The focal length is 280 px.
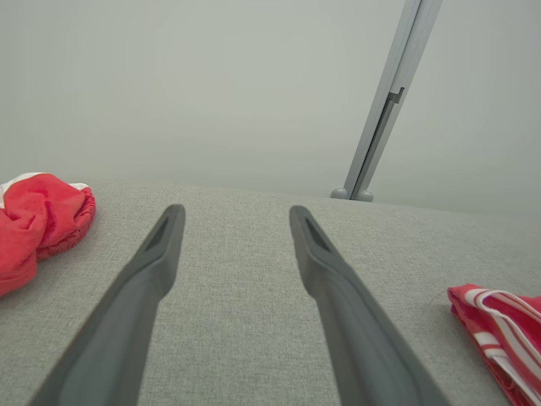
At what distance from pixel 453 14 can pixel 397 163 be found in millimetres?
320

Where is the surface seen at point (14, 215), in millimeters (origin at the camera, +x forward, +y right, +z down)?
(221, -230, 11)

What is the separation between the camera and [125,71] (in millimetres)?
555

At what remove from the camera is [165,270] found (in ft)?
0.258

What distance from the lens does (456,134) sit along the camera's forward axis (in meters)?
0.673

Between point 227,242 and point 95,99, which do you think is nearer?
point 227,242

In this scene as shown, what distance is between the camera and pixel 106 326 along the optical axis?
2.33 inches

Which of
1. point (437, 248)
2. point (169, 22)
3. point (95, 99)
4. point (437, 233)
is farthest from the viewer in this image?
point (95, 99)

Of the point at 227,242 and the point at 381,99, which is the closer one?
the point at 227,242

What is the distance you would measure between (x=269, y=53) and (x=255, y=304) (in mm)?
512

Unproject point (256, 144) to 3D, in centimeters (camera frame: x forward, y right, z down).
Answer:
(66.1, -3.5, -14.1)

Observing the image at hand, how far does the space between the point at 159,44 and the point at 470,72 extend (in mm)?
658

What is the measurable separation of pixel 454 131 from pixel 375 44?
0.938 feet

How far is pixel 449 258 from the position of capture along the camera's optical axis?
0.329m

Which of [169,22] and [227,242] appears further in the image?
[169,22]

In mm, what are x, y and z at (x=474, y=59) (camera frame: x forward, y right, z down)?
(585, 424, -299)

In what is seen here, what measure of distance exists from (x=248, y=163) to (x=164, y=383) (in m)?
0.560

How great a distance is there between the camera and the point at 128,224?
0.962 feet

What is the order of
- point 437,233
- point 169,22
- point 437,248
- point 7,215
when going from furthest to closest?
1. point 169,22
2. point 437,233
3. point 437,248
4. point 7,215

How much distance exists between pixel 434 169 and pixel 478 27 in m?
0.313

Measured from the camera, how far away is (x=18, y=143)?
0.620 meters

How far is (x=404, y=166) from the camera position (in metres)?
0.713

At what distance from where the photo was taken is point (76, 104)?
0.581 metres
